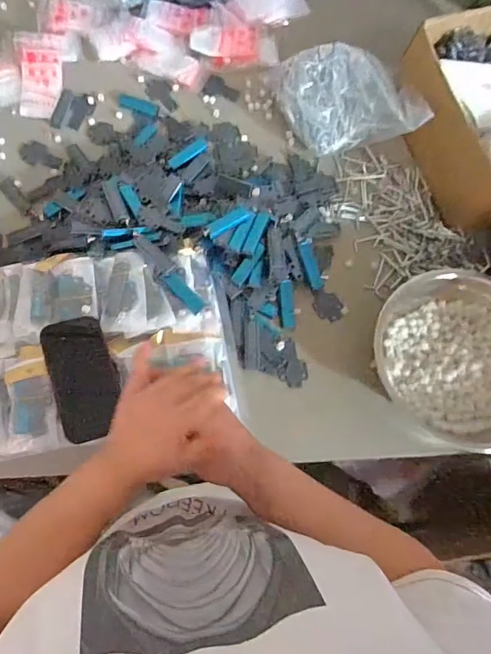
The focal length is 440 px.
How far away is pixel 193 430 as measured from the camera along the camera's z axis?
405 mm

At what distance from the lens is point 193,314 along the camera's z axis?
1.993 ft

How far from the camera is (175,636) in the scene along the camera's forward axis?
0.259m

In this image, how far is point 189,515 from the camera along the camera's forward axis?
1.402 ft

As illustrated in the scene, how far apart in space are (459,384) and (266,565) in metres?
0.497

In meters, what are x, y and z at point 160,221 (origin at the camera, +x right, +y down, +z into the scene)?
(-0.134, -0.155, 0.659)

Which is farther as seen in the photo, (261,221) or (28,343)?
(261,221)

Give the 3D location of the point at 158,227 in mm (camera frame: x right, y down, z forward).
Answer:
(-136, -145, 653)

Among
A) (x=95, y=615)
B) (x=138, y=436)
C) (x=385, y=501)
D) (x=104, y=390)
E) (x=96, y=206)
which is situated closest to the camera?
(x=95, y=615)

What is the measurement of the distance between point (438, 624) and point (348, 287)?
509 mm

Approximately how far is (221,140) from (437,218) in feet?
1.246

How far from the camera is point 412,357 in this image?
28.25 inches

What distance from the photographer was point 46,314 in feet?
1.894

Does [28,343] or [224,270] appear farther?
[224,270]

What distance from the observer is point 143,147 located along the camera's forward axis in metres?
0.759

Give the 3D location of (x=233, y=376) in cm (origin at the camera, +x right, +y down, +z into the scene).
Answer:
(-2.4, 7.2, 62.5)

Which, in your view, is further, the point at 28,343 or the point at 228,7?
the point at 228,7

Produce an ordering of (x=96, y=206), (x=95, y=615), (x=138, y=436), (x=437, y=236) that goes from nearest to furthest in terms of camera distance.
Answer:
(x=95, y=615), (x=138, y=436), (x=96, y=206), (x=437, y=236)

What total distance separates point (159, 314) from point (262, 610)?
0.405 metres

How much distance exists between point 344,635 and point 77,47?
937mm

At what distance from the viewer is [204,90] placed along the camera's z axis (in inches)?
32.50

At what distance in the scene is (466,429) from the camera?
0.678m
